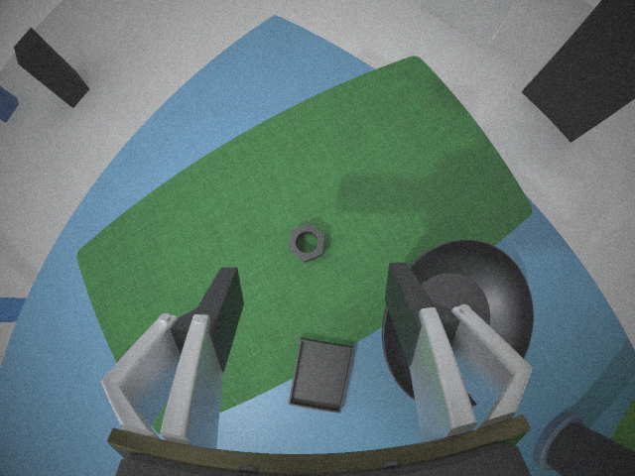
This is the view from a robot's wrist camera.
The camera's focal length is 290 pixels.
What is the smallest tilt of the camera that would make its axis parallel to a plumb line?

9°

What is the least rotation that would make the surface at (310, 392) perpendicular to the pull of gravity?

0°

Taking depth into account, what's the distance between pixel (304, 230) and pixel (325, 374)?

14 centimeters

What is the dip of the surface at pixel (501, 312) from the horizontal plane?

40°

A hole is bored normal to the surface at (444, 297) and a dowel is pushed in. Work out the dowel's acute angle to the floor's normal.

0°

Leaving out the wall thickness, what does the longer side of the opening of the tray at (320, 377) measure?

7 centimeters

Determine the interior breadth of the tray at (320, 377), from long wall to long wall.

5 centimeters

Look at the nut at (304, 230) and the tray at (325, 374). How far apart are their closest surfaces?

7 centimeters

